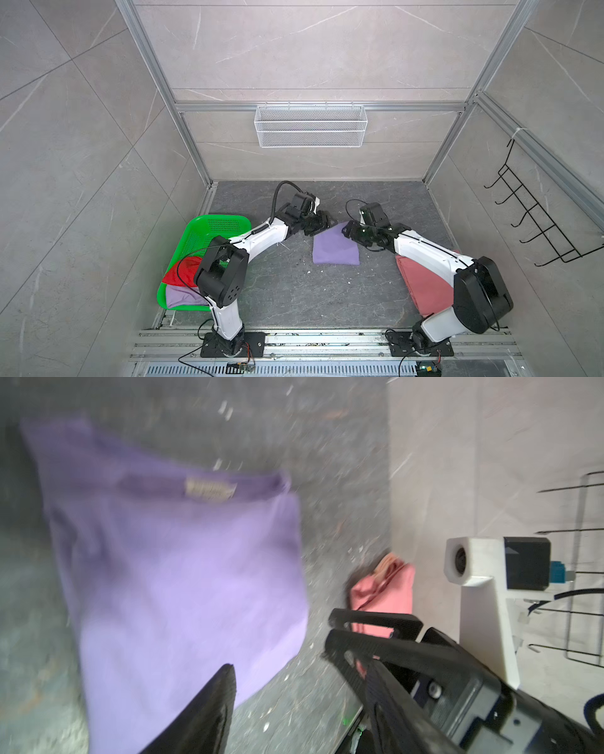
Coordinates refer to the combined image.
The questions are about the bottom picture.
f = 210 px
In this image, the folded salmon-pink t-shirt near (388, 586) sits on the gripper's right.
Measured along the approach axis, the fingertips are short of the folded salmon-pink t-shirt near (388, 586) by 30.2 centimetres.
